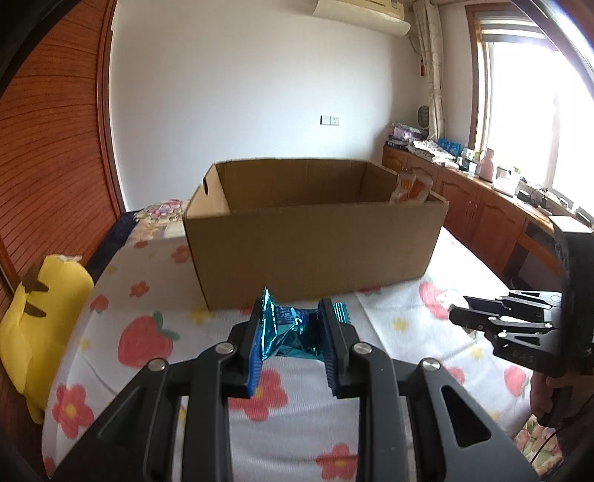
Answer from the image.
**Question:** Could you tell me how far apart pixel (x=315, y=149) and pixel (x=352, y=359) really are (cm)? Leave out the unit.
**Answer:** 202

**Question:** Could you tell me how far apart pixel (x=445, y=185) and pixel (x=191, y=387) really are (cm)? Leave out the unit.
**Answer:** 175

**Question:** Could you tell me how far apart pixel (x=454, y=208) and pixel (x=287, y=100) really are (cm)? Leave out the unit.
**Answer:** 152

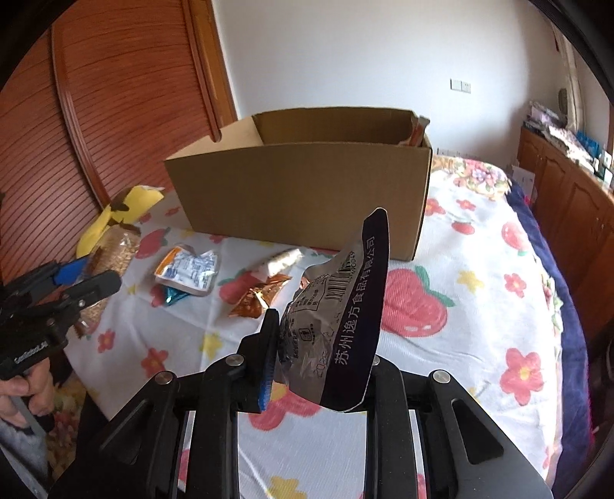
**Question:** Could you tell me how far apart pixel (x=154, y=245) and pixel (x=393, y=226) really are (cm)? Leave out the unit.
**Answer:** 34

**Question:** Could you tell me how far apart pixel (x=291, y=137) and pixel (x=479, y=314) really are (cm)? Leave out the unit.
**Answer:** 41

**Question:** Could you tell me how far apart pixel (x=228, y=301) and pixel (x=318, y=308) really are (cm)? Leave out the unit.
**Answer:** 16

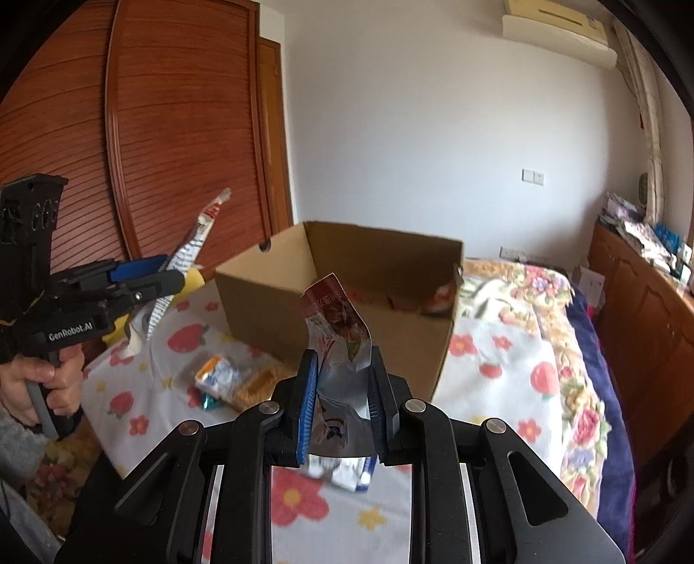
**Question:** Could you tell me how far apart pixel (x=219, y=401) and pixel (x=335, y=107) really are (cm)? Leave out the unit.
**Answer:** 210

**Question:** Could you tell me how far apart pixel (x=320, y=493) and pixel (x=360, y=482) really are (cm)? Leave out the unit.
**Answer:** 4

**Question:** Could you tell me how far apart pixel (x=332, y=150) and pixel (x=271, y=87) really are (cm)? Leave out the unit.
**Answer:** 75

